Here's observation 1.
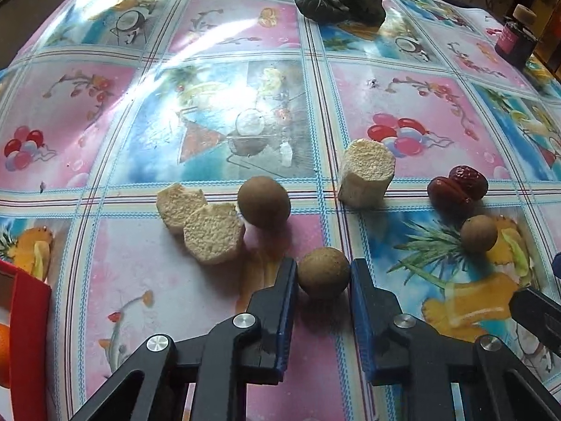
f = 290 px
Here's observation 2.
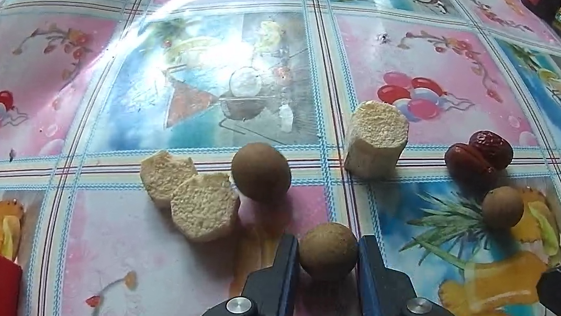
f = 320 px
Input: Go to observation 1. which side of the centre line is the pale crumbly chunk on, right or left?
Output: Right
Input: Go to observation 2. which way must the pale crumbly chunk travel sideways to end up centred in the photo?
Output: Left
